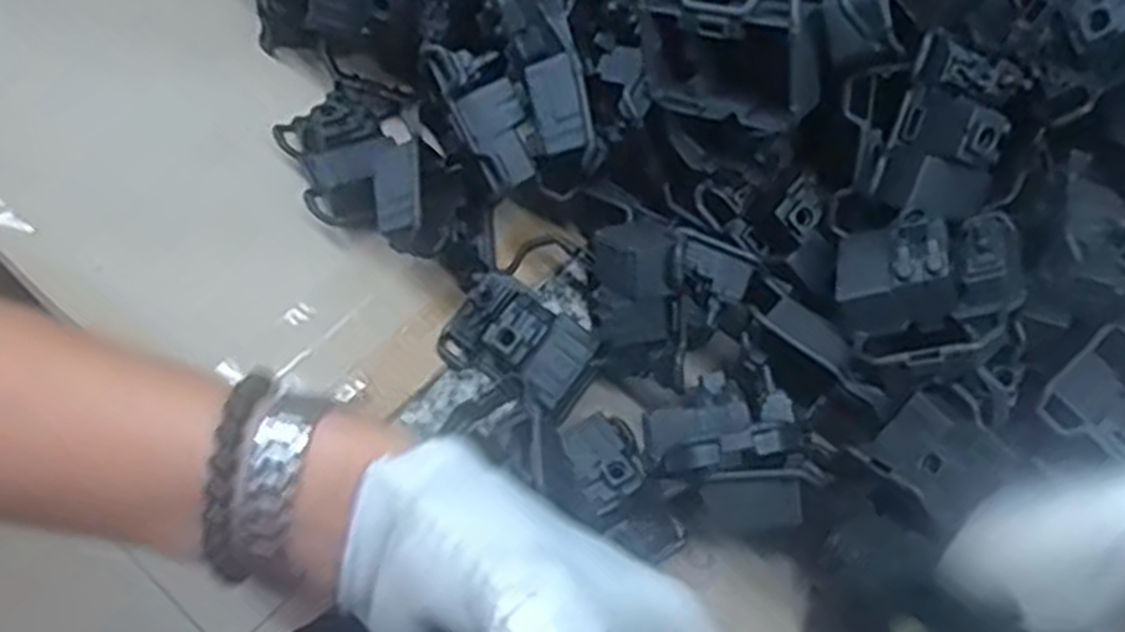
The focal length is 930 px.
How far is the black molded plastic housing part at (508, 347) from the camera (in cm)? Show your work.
Endpoints: (460, 306), (596, 373)
Real size ≈ 6.7 cm
Apparent size = sqrt((596 - 460)^2 + (373 - 306)^2) = 152 px
Depth = focal length * real size / apparent size = 930 * 6.7 / 152 = 41.0 cm
